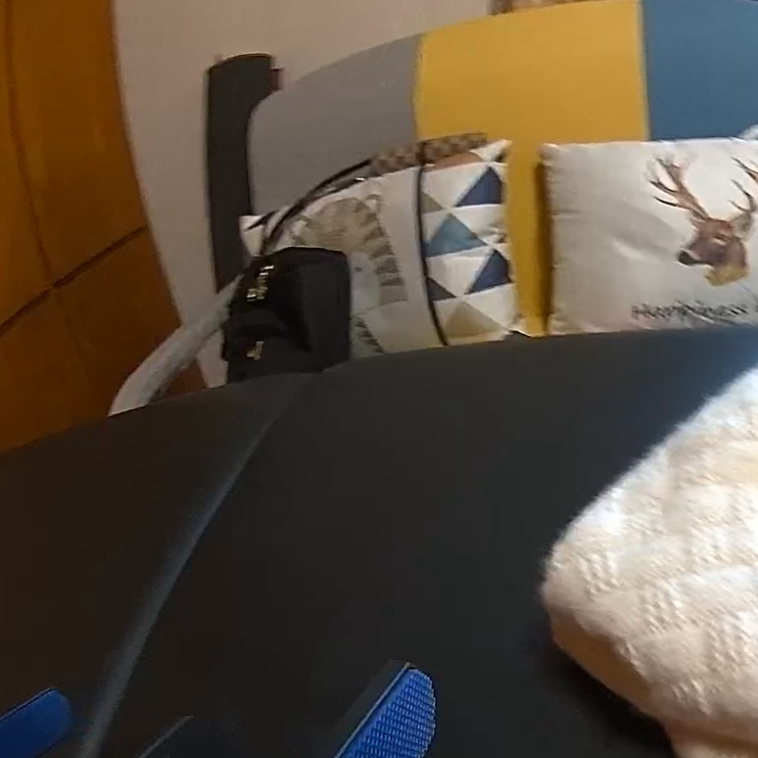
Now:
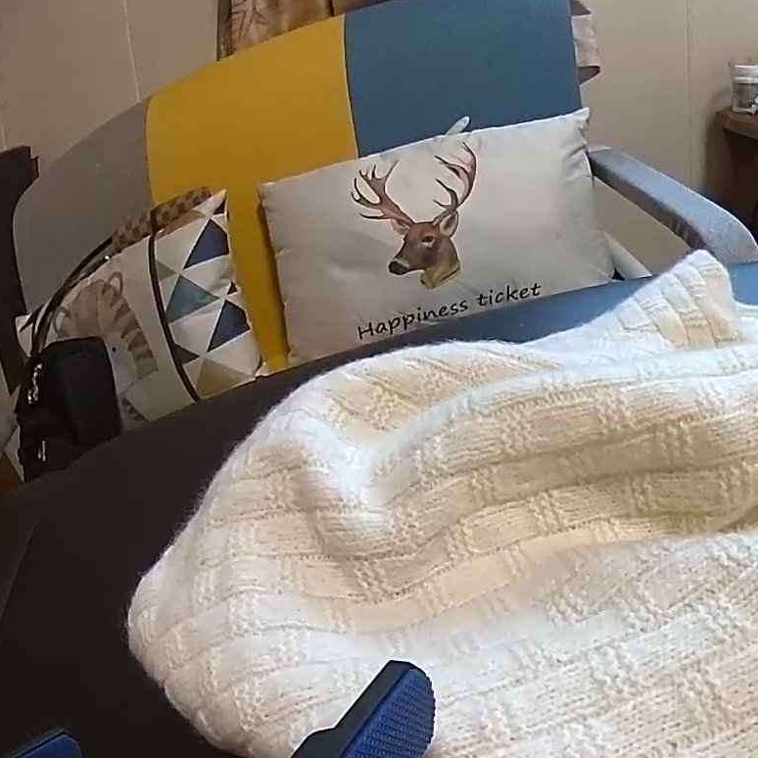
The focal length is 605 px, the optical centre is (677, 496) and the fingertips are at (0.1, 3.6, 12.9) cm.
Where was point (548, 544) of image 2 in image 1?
out of view
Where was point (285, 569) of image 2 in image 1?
out of view
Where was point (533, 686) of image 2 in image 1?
out of view
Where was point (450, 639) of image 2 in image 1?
out of view
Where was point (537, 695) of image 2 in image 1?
out of view
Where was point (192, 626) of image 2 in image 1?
[696, 584]
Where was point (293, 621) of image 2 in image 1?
out of view
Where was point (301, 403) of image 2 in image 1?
out of view
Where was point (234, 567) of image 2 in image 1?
[751, 529]
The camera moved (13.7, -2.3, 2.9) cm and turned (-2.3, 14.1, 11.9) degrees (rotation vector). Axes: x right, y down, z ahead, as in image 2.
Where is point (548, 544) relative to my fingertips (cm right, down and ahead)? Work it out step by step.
Match in image 1: out of view, so can't triangulate
Depth ≈ 22.8 cm
Right of the camera = (x − centre x) × depth ÷ focal length = (548 − 677) × 22.8 ÷ 605 = -4.9 cm
Down from the camera = (y − centre y) × depth ÷ focal length = (544 − 496) × 22.8 ÷ 605 = 1.8 cm
From the fingertips = (right, down, depth) − fingertips = (-4.9, 1.8, 22.8) − (0.1, 3.6, 12.9) = (-5.0, -1.8, 9.9) cm
Would the fingertips close on that exact spot? no
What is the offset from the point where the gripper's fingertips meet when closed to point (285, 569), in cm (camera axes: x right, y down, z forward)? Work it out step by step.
Match in image 1: out of view, so can't triangulate
Depth ≈ 18.6 cm
Right of the camera ≈ -14.3 cm
Down from the camera ≈ 2.7 cm
From the fingertips = (right, down, depth) − fingertips = (-14.3, 2.7, 18.6) − (0.1, 3.6, 12.9) = (-14.4, -0.9, 5.7) cm
Would the fingertips close on that exact spot? no
